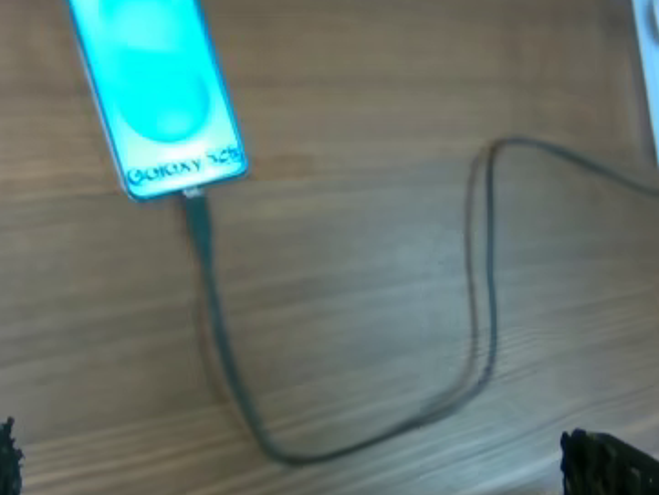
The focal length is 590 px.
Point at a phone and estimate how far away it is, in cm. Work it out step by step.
Position in the image: (146, 48)
Opposite edges: (88, 72), (207, 36)
Apparent size = √((207 − 88)² + (72 − 36)²) = 124 px
Real size ≈ 6.8 cm
Distance from the camera = focal length × real size / apparent size = 590 × 6.8 / 124 = 32.4 cm
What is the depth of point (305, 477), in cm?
34.5
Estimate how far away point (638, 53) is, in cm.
51.2
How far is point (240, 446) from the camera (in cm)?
33.0
